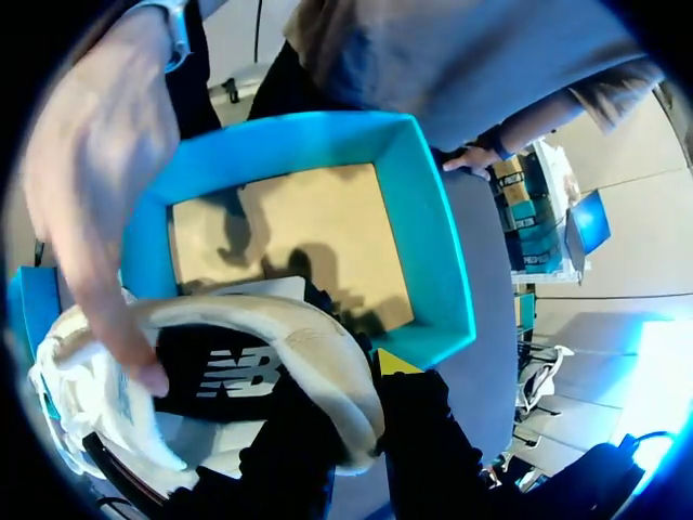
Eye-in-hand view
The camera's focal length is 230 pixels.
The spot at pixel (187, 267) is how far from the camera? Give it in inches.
10.3 in

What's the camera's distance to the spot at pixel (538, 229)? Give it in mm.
980 mm

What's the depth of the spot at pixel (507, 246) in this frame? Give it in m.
1.205 m

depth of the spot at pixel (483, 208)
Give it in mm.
470 mm

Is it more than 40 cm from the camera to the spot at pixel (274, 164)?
No

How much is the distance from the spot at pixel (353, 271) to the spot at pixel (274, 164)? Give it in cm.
19.7 cm

